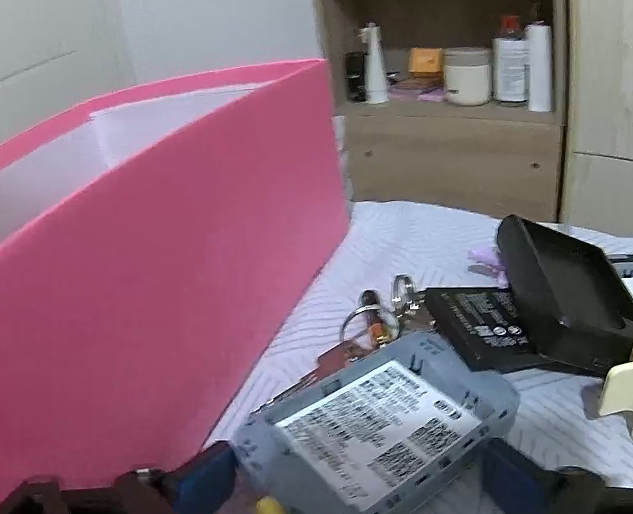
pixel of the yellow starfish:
Not in the image
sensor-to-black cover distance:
18.3 cm
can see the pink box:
Yes
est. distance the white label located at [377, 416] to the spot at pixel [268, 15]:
139.0 cm
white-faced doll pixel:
Can't see any white-faced doll
